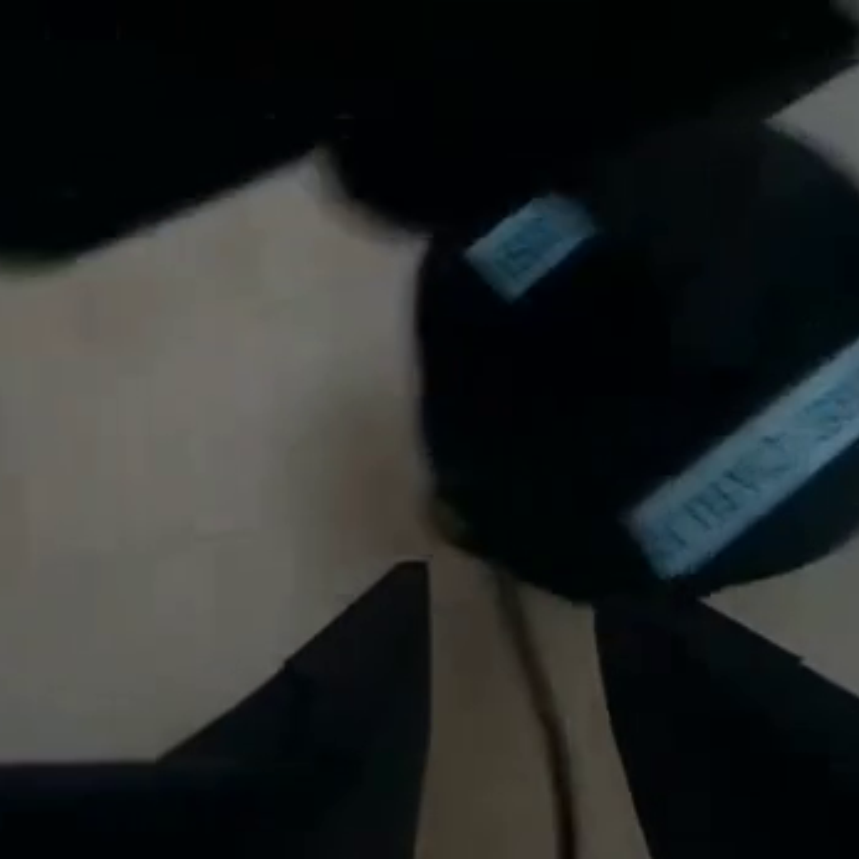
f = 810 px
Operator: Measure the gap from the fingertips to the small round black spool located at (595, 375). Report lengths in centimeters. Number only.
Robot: 3.0
